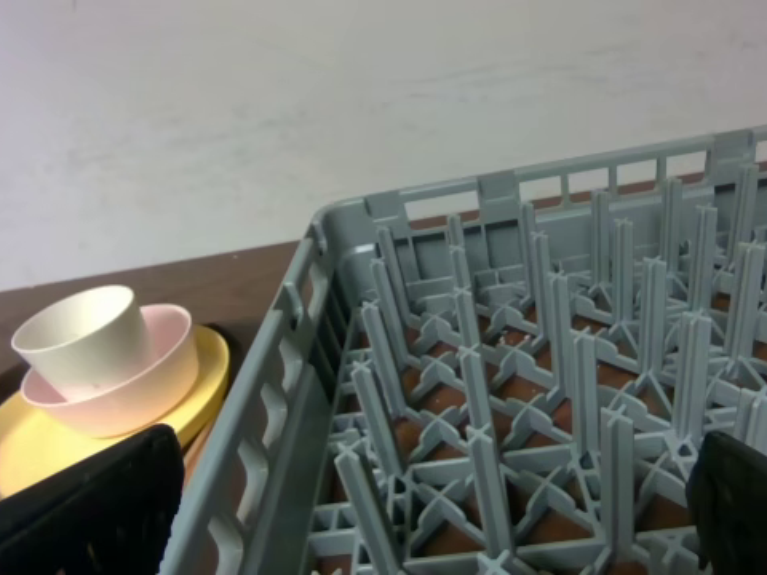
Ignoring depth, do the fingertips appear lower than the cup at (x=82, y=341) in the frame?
yes
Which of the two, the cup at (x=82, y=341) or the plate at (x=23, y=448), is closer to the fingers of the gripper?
cup
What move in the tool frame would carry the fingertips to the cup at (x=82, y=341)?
8.5 inches left; 3.6 inches down; 7.9 inches forward
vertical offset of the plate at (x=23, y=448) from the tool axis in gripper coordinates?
7.4 inches down
